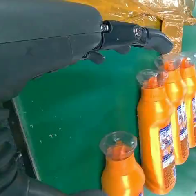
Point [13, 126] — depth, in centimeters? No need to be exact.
Approx. 21 centimeters.
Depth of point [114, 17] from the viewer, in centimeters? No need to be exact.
Approx. 30 centimeters.
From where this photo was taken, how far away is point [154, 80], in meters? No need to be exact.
Approx. 0.35 meters.
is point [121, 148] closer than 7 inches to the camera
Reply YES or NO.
NO.
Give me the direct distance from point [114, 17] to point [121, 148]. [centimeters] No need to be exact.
Approx. 22 centimeters.
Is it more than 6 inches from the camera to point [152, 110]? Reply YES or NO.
YES.
